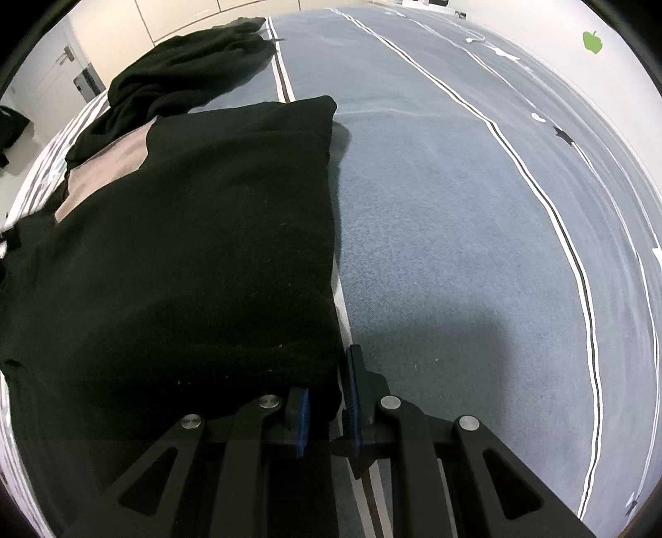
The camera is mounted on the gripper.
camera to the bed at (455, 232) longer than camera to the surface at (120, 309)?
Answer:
yes
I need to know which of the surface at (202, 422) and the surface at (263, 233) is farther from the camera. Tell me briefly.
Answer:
The farther one is the surface at (263, 233).
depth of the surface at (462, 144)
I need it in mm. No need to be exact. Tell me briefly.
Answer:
Close to 169 millimetres.
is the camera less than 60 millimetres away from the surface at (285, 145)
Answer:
no
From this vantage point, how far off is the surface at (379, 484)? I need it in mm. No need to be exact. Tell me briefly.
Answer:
Approximately 99 millimetres.
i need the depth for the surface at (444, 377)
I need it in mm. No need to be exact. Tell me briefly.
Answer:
The surface at (444, 377) sits about 115 millimetres away.
